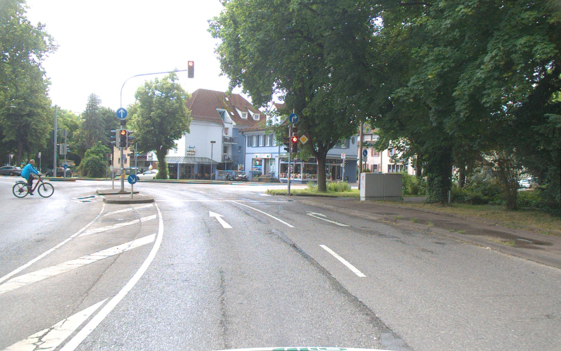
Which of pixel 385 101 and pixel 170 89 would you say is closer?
pixel 385 101

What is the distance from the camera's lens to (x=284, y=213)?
1621 cm

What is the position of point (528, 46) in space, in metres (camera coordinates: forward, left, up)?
(9.63, -4.97, 2.45)

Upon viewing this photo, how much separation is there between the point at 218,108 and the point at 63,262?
2845 inches

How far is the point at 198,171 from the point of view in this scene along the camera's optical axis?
250ft

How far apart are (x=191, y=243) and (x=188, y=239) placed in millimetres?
659

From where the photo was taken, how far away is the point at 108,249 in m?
9.03

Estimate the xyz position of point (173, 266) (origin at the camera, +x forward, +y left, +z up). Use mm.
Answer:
(7599, 1789, -1444)

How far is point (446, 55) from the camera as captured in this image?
39.1ft

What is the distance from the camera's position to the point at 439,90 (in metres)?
12.8

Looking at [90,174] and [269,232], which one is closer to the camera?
[269,232]

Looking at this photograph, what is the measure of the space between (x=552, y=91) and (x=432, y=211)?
511 centimetres

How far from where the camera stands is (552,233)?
35.3 ft

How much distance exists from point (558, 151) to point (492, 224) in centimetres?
250

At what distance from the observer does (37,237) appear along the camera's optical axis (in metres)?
10.7

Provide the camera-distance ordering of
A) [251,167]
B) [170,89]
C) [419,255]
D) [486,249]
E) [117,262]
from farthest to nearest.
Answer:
[251,167], [170,89], [486,249], [419,255], [117,262]

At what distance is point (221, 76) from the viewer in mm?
24609

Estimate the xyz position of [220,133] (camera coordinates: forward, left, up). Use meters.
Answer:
(75.40, 10.40, 6.00)

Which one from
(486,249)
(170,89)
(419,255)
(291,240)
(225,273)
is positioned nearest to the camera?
(225,273)

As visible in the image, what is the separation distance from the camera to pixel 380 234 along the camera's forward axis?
11229 mm

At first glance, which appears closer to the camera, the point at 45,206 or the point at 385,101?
the point at 385,101

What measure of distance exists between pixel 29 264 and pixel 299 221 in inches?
304

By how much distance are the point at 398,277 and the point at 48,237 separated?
7.91m
